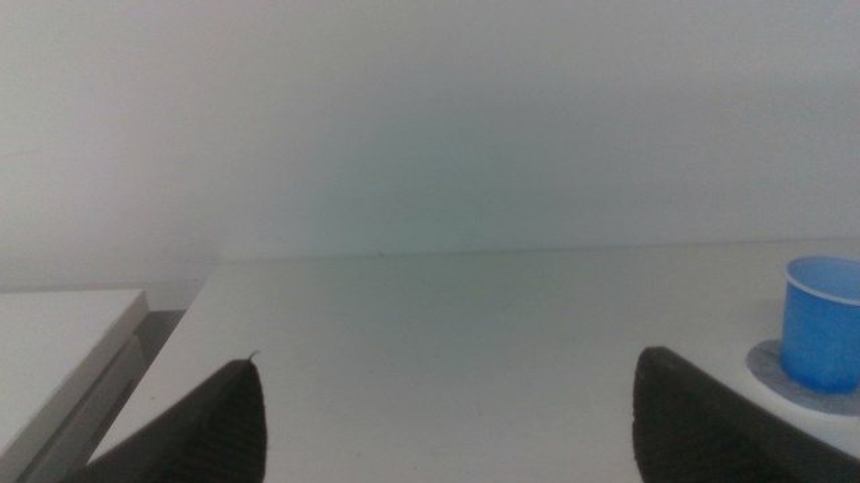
The lateral move that lines the hand up with the cup is 25 centimeters right.
Along the gripper's pointing direction, the cup lies ahead of the fingertips by 24 centimeters.
